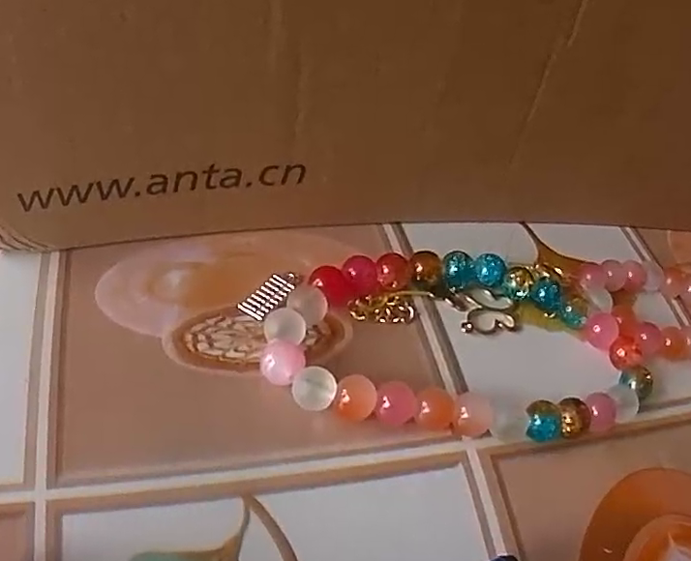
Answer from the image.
sensor-to-brown cardboard box located at <320, 43> distance: 5 in.
the spot at <452, 339> to the spot at <676, 516> straight line: 3 in.
the spot at <6, 146> / the spot at <317, 207> distance: 3 in.
the spot at <6, 146> range from camera: 5 in.
the spot at <452, 339> depth estimate: 6 in.
the spot at <617, 512> distance from viewpoint: 5 in.
